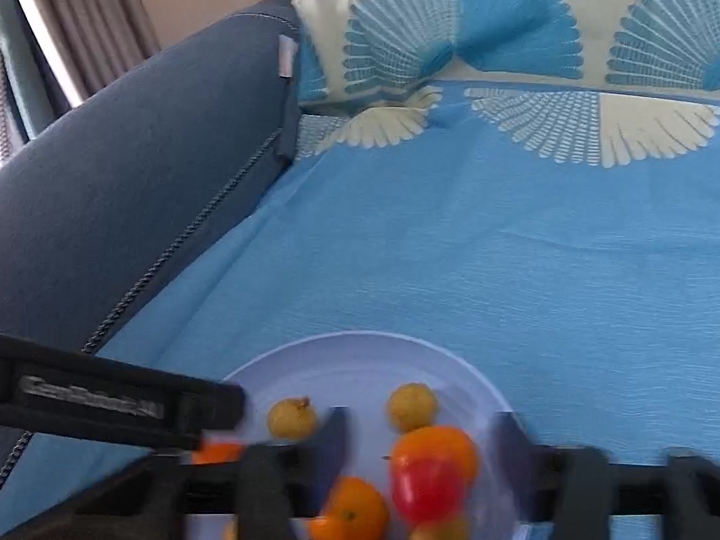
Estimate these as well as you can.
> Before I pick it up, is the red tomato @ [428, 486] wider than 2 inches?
No.
